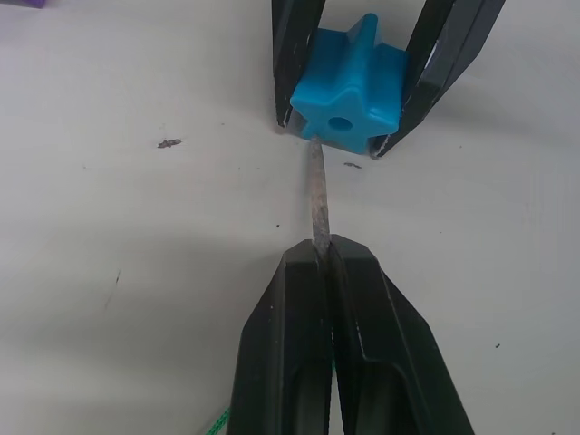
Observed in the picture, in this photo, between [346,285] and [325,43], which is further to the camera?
[325,43]

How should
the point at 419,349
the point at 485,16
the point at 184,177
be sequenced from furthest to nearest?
the point at 184,177 → the point at 485,16 → the point at 419,349

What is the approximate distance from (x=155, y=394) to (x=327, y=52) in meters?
0.11

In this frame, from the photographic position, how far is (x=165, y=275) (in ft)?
0.34

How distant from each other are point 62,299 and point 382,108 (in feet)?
0.34

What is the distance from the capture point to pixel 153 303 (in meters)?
0.10

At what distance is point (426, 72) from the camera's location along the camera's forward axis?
0.313ft

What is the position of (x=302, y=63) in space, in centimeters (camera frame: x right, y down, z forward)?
(0.4, -4.3, 10.0)

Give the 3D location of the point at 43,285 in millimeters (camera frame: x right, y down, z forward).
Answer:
(-69, 20, 100)

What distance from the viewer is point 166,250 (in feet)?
0.34

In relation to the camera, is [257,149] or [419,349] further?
[257,149]

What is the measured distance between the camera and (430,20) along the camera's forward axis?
0.10 meters

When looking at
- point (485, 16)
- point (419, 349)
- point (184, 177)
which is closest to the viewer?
point (419, 349)

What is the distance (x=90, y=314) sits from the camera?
3.88 inches

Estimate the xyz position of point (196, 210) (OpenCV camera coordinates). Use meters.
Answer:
(-0.028, -0.002, 0.109)

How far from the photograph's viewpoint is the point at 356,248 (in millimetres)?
81

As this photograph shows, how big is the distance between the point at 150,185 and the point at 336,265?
66 millimetres

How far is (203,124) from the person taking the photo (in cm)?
11.9

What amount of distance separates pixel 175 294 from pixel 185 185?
0.03 meters

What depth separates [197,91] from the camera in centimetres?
12.4

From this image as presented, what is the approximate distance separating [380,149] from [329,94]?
0.03m

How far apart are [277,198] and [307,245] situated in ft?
0.09

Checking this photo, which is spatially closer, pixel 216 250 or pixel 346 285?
pixel 346 285
